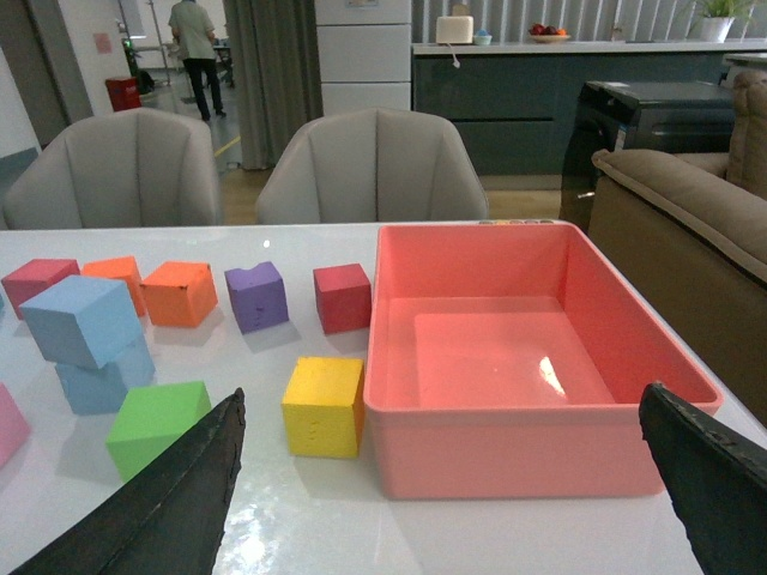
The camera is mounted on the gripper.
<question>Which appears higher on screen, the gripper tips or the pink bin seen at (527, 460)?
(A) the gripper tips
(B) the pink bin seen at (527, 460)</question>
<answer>A</answer>
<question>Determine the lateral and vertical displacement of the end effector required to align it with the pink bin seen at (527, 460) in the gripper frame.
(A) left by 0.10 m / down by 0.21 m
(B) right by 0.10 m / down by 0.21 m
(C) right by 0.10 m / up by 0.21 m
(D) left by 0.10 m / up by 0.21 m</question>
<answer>B</answer>
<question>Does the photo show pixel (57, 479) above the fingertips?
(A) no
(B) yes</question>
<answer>A</answer>
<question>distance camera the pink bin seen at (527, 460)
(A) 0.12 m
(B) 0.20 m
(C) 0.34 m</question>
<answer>C</answer>
